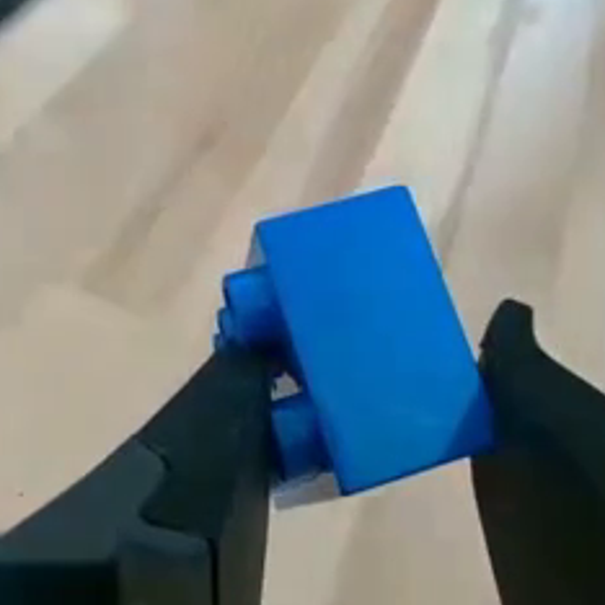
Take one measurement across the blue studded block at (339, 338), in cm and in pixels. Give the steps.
Physical span ≈ 3.1 cm
Endpoints: (293, 214), (394, 482)
Span in the image = √((394 − 293)² + (482 − 214)²) = 286 px
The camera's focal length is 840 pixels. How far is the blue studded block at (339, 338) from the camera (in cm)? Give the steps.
Depth = focal length × physical span / span in the image = 840 × 3.1 / 286 = 9.1 cm
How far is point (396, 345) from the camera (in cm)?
9.0
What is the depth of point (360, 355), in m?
0.089
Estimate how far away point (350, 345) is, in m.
0.089
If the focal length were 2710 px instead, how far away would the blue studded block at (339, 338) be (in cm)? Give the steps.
Depth = focal length × physical span / span in the image = 2710 × 3.1 / 286 = 29.4 cm
